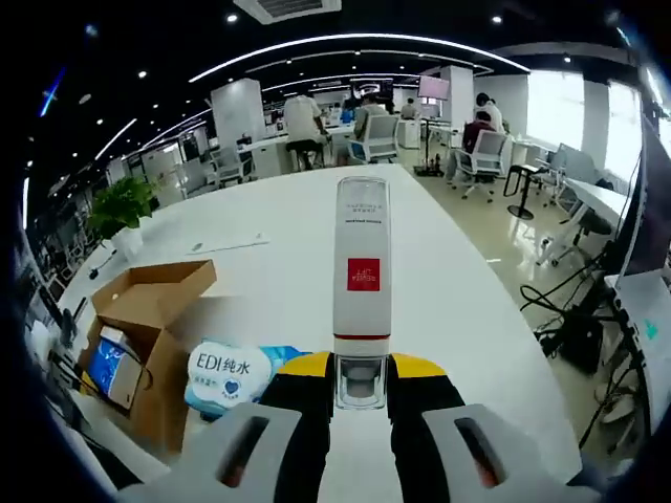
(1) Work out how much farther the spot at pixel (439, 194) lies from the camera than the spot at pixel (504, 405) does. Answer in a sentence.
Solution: Depth difference is 2.533 m.
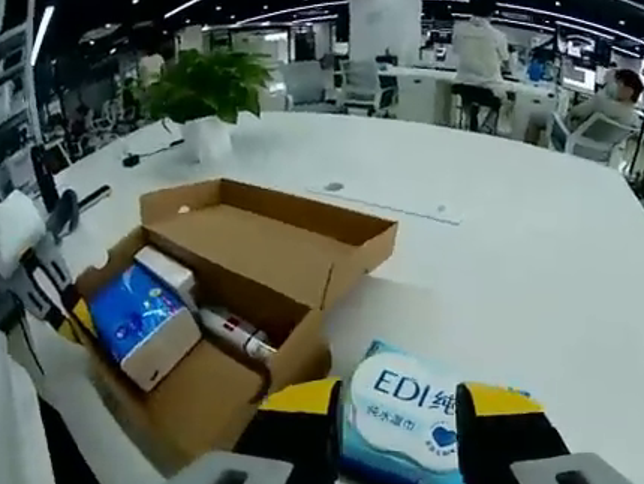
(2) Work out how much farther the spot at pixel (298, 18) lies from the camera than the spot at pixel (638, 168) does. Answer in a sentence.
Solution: Depth difference is 3.007 m.
